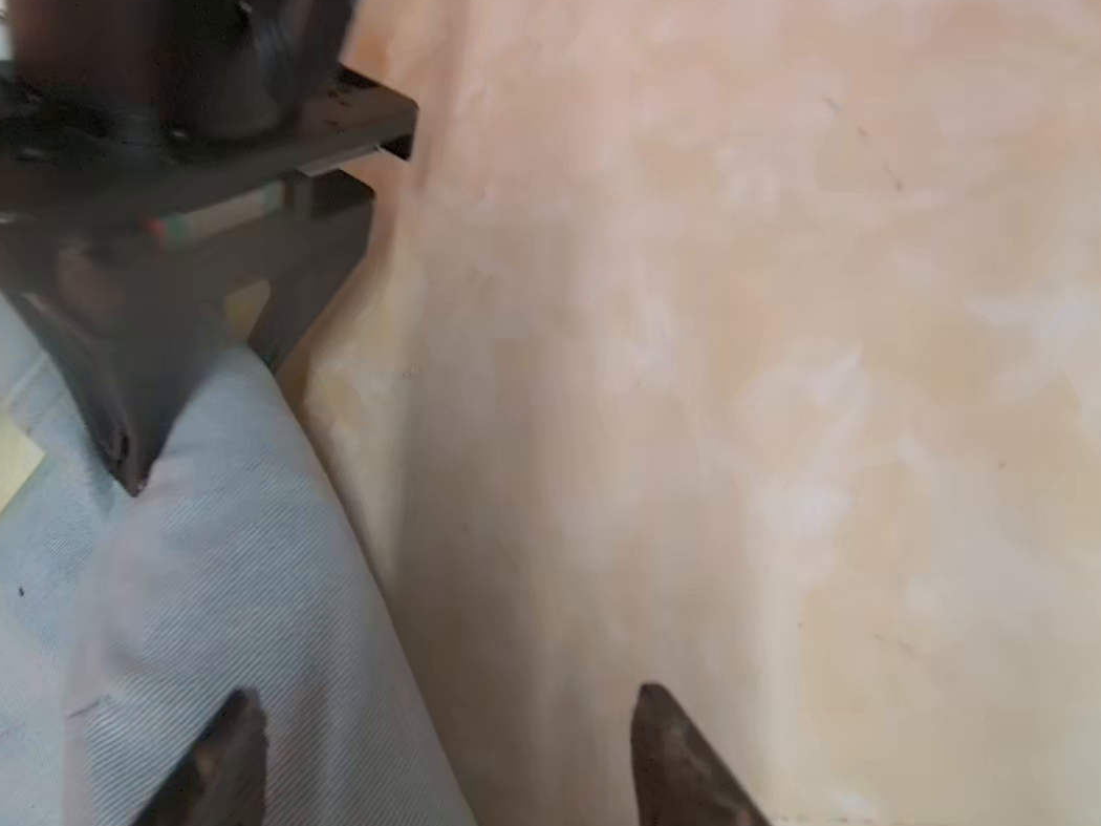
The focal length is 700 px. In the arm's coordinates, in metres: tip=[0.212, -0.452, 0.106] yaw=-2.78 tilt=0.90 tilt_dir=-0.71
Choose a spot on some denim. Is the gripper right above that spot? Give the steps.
Denim: at (107, 682)
Where the gripper would land: (647, 639)
Offset right in the picture ≈ -0.081 m
Offset up in the picture ≈ -0.004 m
Picture right, in the arm's axes = (cos(yaw), sin(yaw)) = (cos(-2.78), sin(-2.78)) = (-0.935, -0.354)
Picture up, in the arm's axes = (-sin(yaw), cos(yaw)) = (0.354, -0.935)
Move = offset right · picture right + offset up · picture up = -0.081 · (-0.935, -0.354) + (-0.004) · (0.354, -0.935) = (0.074, 0.032) m
Target = tip + move = (0.212, -0.452) + (0.074, 0.032) = (0.286, -0.420) m
Length of the move = √(0.074² + 0.032²) = 0.081 m
Lined up (within 0.02 m)? 0.081 ≥ 0.02, so no
